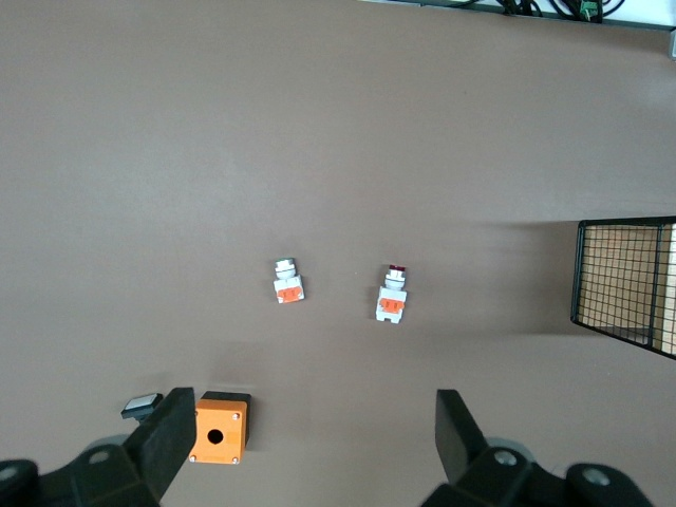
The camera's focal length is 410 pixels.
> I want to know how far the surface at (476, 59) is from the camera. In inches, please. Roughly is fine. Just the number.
24
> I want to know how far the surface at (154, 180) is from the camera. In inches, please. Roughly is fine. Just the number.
24
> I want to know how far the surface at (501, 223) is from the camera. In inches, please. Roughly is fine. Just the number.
24
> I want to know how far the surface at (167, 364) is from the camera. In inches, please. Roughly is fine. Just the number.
25
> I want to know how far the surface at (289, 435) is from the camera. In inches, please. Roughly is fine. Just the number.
25
